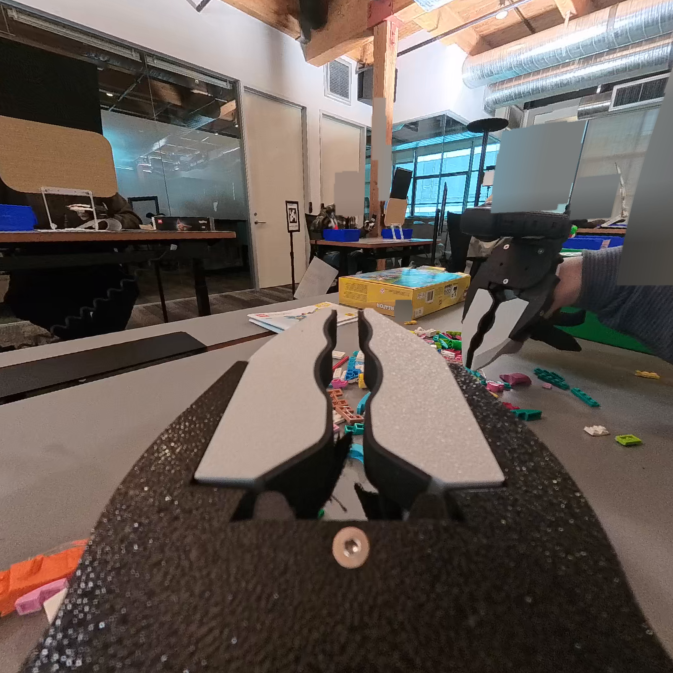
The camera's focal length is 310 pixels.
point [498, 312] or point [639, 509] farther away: point [498, 312]
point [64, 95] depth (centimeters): 111
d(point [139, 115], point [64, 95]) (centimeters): 253
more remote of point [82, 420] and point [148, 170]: point [148, 170]
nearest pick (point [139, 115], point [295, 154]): point [139, 115]
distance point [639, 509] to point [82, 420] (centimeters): 43
